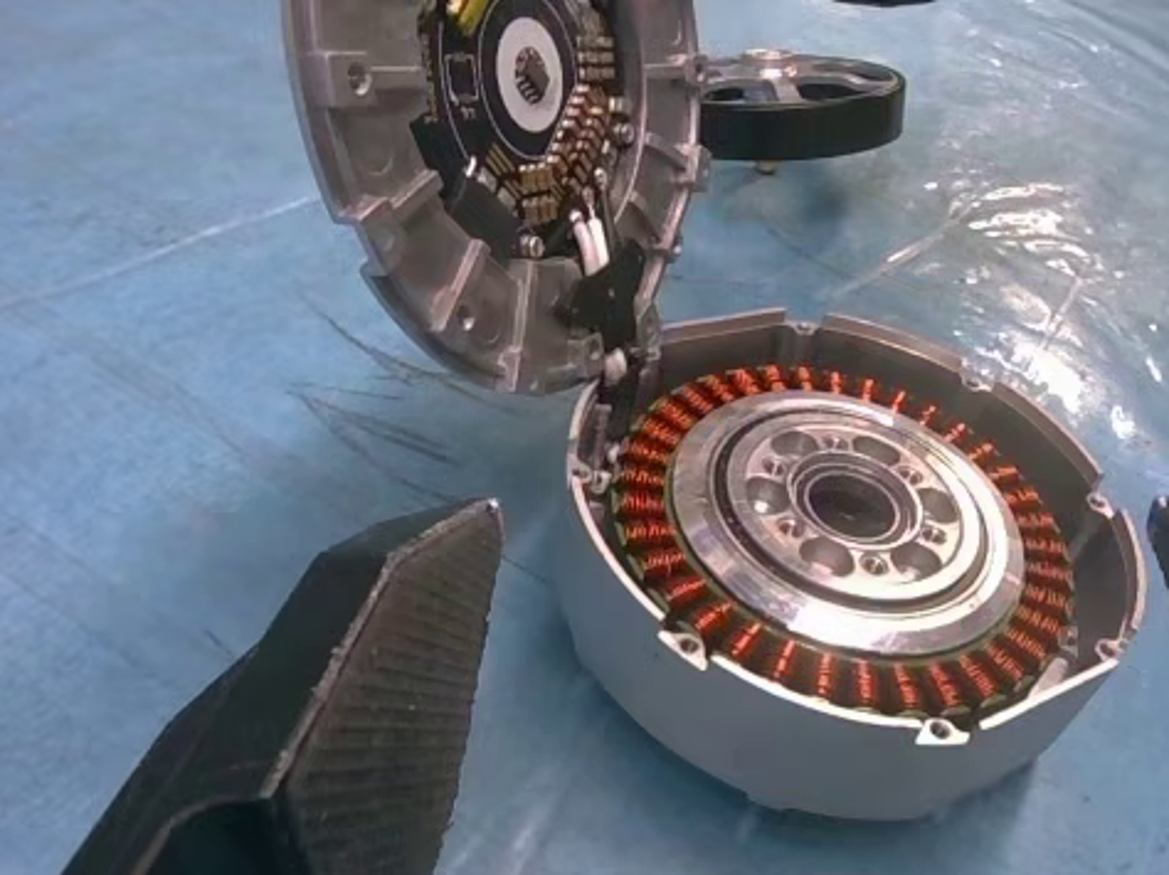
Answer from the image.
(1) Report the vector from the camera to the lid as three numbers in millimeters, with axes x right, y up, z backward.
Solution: (-31, 57, -127)
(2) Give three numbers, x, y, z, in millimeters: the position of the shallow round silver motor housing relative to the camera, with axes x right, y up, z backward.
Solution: (18, -14, -140)
